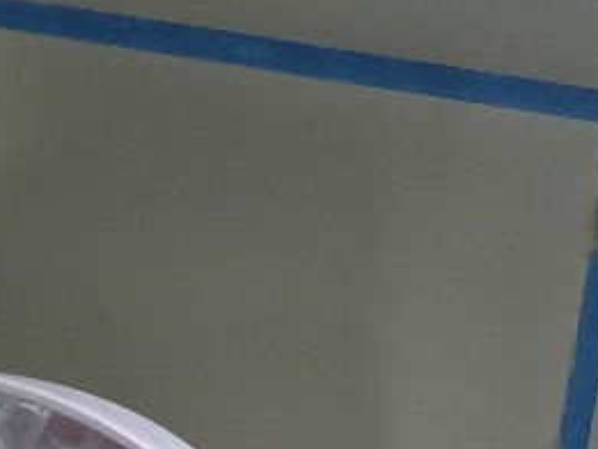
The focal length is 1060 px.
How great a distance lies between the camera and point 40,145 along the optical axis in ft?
1.196

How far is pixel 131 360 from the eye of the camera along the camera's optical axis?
0.359 meters

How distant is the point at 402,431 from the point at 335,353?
0.033 meters

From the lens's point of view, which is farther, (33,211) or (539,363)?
(33,211)

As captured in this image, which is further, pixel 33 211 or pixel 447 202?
pixel 33 211

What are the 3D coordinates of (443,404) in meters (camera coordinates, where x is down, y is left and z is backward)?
(0.058, -0.046, -0.338)

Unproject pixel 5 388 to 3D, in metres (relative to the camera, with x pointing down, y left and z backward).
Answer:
(0.039, 0.068, -0.260)

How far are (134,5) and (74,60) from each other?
26 mm

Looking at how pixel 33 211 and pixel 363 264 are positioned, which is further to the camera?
pixel 33 211

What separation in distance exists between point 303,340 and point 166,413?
52mm

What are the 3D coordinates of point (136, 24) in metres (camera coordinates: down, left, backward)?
(-0.063, 0.050, -0.358)

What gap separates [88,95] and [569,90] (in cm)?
15.4

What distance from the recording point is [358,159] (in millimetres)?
343

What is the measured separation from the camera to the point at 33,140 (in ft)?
1.198

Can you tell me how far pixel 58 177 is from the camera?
0.363m

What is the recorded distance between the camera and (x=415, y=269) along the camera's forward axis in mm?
340

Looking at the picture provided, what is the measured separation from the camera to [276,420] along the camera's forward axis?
0.349 metres

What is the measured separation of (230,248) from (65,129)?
6.5 centimetres

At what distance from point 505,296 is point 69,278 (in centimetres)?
14.2

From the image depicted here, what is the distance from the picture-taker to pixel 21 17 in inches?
14.39

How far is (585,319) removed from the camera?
12.94 inches
